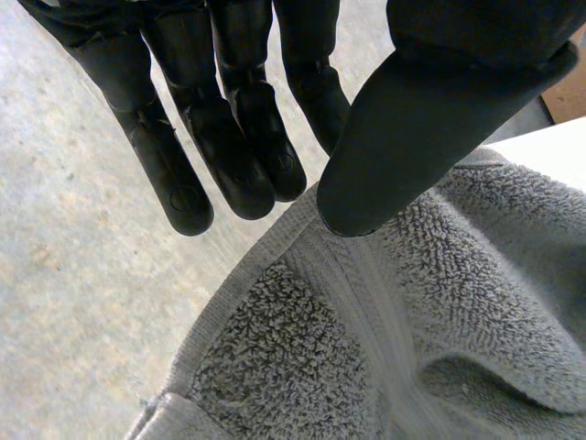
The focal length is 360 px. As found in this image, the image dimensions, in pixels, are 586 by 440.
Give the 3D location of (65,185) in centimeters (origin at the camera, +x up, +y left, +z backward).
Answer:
(6.5, 39.6, -61.9)

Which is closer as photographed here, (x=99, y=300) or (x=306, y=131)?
(x=99, y=300)

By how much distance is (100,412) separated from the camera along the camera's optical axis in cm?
61.5

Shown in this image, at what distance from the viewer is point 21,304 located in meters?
0.579

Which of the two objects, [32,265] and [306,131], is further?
[306,131]

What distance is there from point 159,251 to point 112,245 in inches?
3.24

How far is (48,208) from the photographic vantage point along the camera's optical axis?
0.606m

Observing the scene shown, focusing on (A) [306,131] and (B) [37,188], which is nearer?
(B) [37,188]

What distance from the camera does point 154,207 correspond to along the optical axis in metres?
0.679

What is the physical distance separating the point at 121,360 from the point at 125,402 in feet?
0.246

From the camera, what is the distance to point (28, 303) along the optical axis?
1.915 ft

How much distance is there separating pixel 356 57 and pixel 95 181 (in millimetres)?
693

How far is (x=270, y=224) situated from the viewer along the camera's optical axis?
2.571ft

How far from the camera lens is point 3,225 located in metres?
0.578

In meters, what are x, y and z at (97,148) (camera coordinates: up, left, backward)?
(0.135, 0.354, -0.644)

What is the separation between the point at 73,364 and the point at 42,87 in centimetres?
47.7

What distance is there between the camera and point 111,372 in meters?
0.626

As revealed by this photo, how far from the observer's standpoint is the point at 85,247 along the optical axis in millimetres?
625

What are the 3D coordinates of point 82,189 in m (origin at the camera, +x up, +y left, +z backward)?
(0.060, 0.372, -0.630)

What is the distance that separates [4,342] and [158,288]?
0.794 ft

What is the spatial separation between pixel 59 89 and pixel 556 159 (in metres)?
0.882
